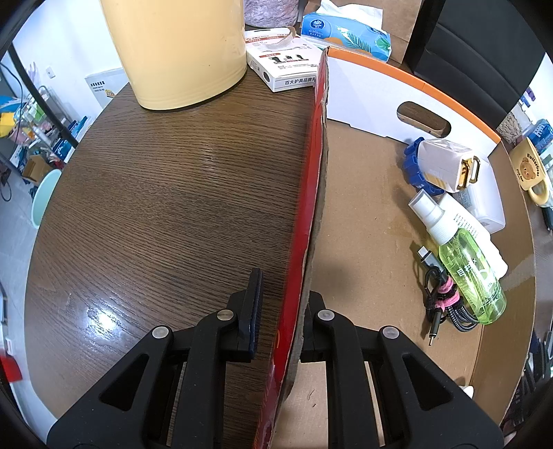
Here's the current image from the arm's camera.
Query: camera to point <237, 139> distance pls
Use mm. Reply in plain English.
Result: Point <237, 139> appears at a camera distance of 169 millimetres.
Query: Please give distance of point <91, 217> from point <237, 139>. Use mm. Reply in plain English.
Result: As the crow flies, point <91, 217> to point <237, 139> is 151 millimetres.
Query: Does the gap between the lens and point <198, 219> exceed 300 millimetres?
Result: no
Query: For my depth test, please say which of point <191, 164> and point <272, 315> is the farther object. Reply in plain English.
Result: Looking at point <191, 164> and point <272, 315>, the one further back is point <191, 164>.
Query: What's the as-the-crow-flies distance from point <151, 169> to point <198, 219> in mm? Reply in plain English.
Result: The distance separating point <151, 169> and point <198, 219> is roughly 68 millimetres.
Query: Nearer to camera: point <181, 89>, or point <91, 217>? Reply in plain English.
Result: Between point <91, 217> and point <181, 89>, the nearer to the camera turns out to be point <91, 217>.
